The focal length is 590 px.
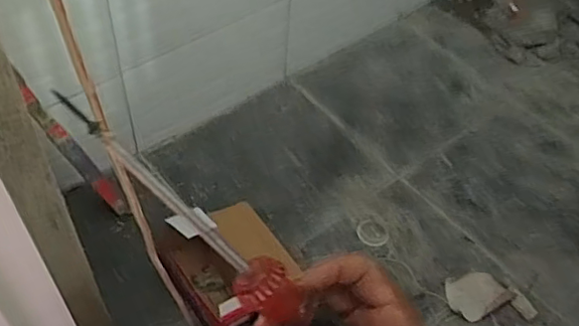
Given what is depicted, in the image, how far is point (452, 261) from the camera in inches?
44.30

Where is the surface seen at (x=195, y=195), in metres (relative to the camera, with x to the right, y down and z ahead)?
(-0.186, 0.064, 1.168)

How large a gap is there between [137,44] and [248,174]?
12.97 inches

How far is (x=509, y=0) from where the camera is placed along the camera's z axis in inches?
63.51

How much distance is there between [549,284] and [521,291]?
0.054 meters

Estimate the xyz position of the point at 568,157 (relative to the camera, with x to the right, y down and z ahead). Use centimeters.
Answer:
(64.1, -1.2, 137.4)

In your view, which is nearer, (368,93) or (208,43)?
(208,43)

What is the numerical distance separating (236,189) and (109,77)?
318 mm

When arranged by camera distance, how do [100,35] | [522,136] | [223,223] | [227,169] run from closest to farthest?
[100,35]
[223,223]
[227,169]
[522,136]

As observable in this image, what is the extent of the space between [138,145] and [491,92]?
0.851 metres

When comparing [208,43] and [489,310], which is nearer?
[489,310]

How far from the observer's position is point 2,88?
0.346m

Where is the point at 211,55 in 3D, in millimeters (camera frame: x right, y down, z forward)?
(-156, -214, 1186)

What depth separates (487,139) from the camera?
4.268ft

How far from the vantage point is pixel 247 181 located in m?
1.177

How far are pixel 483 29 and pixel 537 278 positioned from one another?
733 millimetres

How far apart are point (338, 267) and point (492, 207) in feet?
3.062

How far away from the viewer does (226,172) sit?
1184 millimetres

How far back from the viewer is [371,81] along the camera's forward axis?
1.389 metres

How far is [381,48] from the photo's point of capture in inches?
60.16

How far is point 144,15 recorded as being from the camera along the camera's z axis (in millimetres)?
1018

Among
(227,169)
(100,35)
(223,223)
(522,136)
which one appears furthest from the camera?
(522,136)

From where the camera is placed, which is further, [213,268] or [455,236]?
[455,236]
